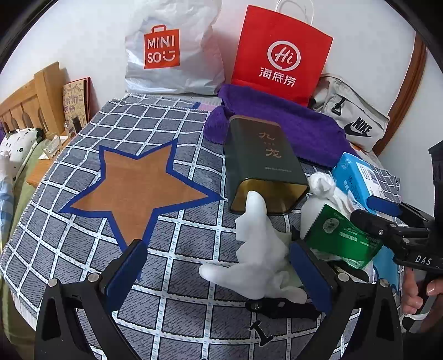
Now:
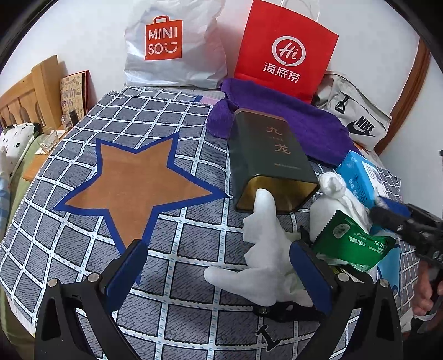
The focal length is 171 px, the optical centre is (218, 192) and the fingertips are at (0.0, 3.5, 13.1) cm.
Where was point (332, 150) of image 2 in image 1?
[329, 152]
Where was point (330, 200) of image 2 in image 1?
[320, 200]
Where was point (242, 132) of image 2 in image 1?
[236, 138]
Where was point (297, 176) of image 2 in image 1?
[288, 178]
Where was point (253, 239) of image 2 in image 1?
[244, 238]
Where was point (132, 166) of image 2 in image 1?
[133, 172]
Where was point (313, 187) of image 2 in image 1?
[304, 188]
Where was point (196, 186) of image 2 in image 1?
[193, 189]
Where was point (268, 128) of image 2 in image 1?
[261, 134]
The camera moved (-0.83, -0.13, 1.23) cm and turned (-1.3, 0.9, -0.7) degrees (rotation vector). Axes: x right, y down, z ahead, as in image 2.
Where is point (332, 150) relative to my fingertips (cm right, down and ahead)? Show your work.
Same point in image 1: (329, 152)
Lens distortion: too large to triangulate
Estimated depth ~ 25.2 cm
Right of the camera ~ 20.5 cm
Down from the camera ~ -7.6 cm
From the fingertips = (right, down, depth) - fingertips = (20.5, -7.6, 25.2) - (0.0, 3.5, 13.1) = (20.5, -11.1, 12.1) cm
Between the fingers? no
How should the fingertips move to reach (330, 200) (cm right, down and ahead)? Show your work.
Same point in image 1: (320, 200)
Lens distortion: too large to triangulate
Estimated depth ~ 14.1 cm
Right of the camera ~ 11.0 cm
Down from the camera ~ 0.8 cm
From the fingertips = (right, down, depth) - fingertips = (11.0, 0.8, 14.1) - (0.0, 3.5, 13.1) = (11.0, -2.7, 1.0) cm
Between the fingers? no
